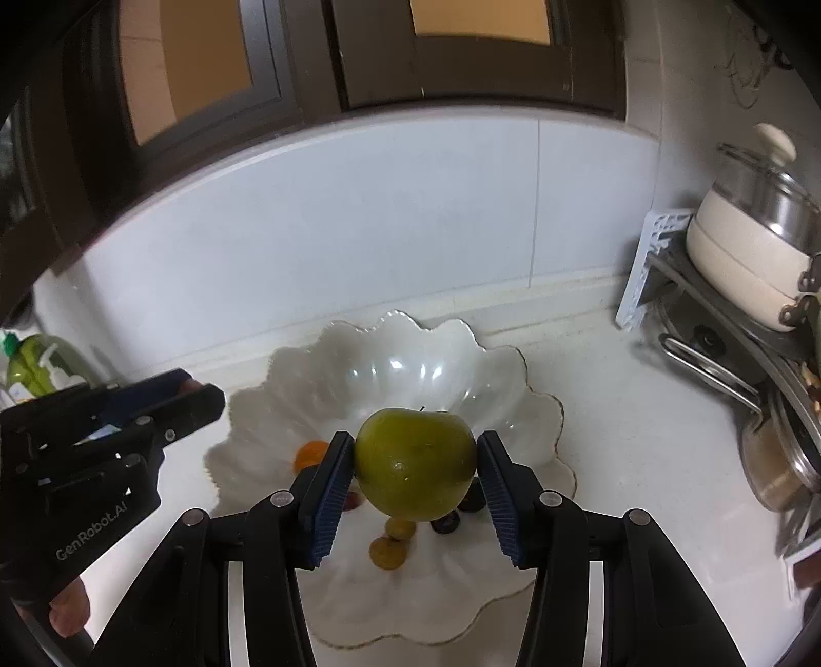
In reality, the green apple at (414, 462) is 1.7 inches wide.
